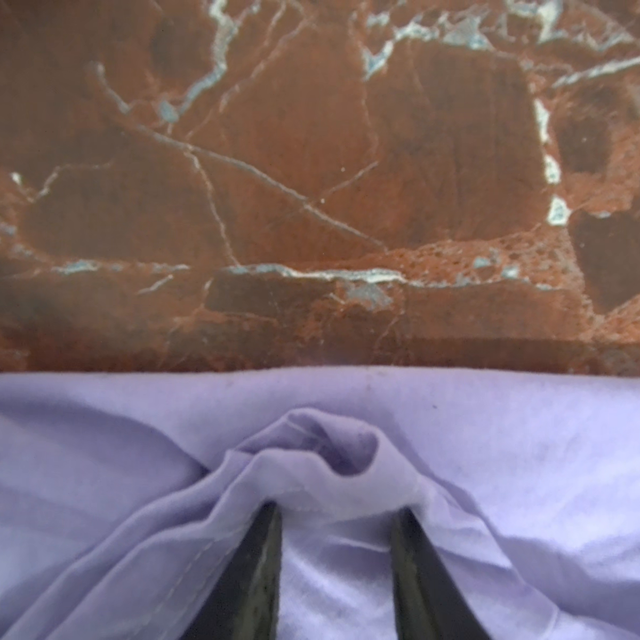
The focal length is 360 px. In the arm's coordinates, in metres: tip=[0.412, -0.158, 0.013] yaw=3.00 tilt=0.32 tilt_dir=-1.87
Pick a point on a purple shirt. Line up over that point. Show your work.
Purple shirt: pixel (600, 498)
Spot straight below the gripper: (330, 526)
Gap right in the image ≈ 0.072 m
Gap up in the image ≈ 0.006 m
Image right, in the arm's axes = (cos(yaw), sin(yaw)) = (cos(3.00), sin(3.00)) = (-0.990, 0.141)
Image up, in the arm's axes = (-sin(yaw), cos(yaw)) = (-0.141, -0.990)
Move = gap right · image right + gap up · image up = 0.072 · (-0.990, 0.141) + 0.006 · (-0.141, -0.990) = (-0.072, 0.004) m
Target = tip + move = (0.412, -0.158) + (-0.072, 0.004) = (0.340, -0.154) m
Distance to move = √((-0.072)² + 0.004²) = 0.072 m
Lined up before moving (within 0.02 m)? 0.072 ≥ 0.02, so no
